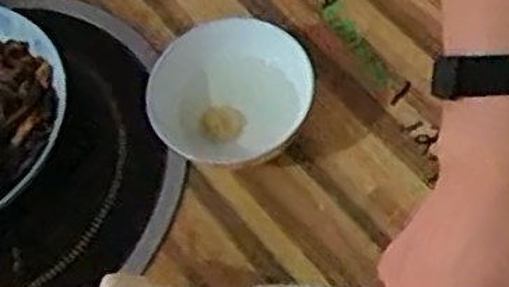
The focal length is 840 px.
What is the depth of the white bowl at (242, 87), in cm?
60.1
